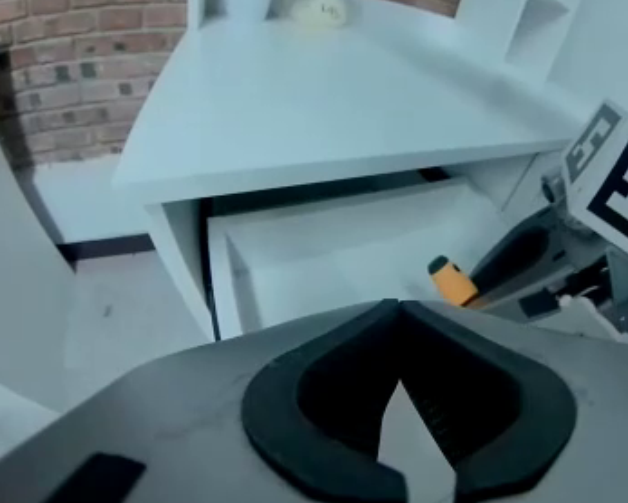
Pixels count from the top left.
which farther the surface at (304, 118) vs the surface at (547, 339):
The surface at (304, 118)
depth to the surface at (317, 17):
16.6 inches
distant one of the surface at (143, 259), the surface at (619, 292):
The surface at (143, 259)
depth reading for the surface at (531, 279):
6.0 inches
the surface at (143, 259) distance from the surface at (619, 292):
51.0 inches
